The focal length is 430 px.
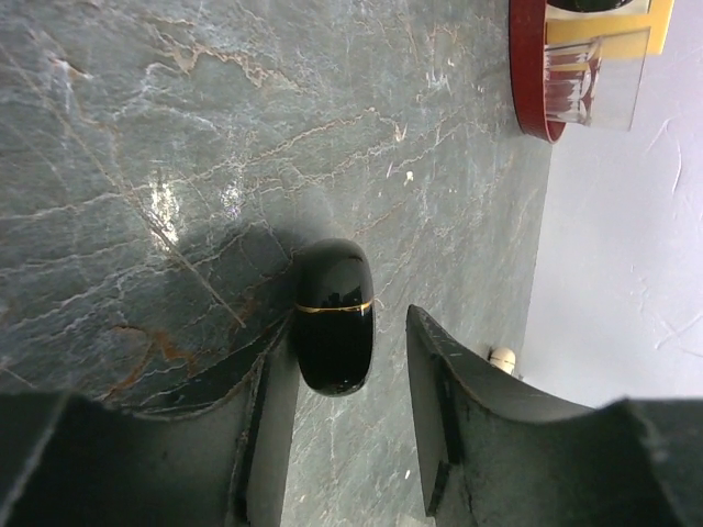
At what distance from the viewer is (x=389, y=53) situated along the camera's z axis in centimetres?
18.0

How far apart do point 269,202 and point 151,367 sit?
0.057 meters

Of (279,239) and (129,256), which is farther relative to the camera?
(279,239)

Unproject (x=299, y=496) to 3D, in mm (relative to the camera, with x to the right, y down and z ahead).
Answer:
(-24, 96, 177)

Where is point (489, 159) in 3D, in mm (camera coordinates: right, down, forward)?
(104, -84, 342)

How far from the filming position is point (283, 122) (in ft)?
0.434

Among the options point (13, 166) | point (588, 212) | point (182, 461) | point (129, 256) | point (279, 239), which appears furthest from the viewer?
point (588, 212)

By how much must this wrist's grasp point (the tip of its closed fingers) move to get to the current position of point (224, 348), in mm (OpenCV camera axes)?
(-38, 6, -23)

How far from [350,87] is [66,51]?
100 mm

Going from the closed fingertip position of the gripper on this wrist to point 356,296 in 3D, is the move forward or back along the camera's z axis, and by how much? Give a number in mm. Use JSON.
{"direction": "back", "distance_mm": 26}

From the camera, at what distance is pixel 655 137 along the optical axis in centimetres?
59.2

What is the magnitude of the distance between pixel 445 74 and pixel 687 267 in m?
0.562

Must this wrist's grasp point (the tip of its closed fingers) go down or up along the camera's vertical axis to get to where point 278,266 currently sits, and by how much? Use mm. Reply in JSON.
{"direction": "up", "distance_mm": 18}

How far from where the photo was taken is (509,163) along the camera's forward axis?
1.317 feet

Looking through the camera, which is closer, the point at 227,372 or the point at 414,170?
the point at 227,372

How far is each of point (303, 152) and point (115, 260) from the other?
70 millimetres

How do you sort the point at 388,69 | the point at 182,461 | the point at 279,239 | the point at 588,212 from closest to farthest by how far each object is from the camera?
the point at 182,461
the point at 279,239
the point at 388,69
the point at 588,212

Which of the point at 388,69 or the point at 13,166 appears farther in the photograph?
the point at 388,69

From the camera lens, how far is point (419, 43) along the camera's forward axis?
0.662ft

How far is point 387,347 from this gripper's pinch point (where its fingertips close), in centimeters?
8.5

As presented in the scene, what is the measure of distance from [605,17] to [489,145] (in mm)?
156

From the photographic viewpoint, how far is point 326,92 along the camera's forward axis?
0.148m

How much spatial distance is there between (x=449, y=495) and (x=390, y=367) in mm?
155

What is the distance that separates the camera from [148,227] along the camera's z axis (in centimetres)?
10.0

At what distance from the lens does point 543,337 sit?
71.0 cm

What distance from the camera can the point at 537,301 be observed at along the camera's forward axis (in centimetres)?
70.1

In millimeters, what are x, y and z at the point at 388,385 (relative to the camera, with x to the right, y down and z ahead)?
(17, 67, 238)
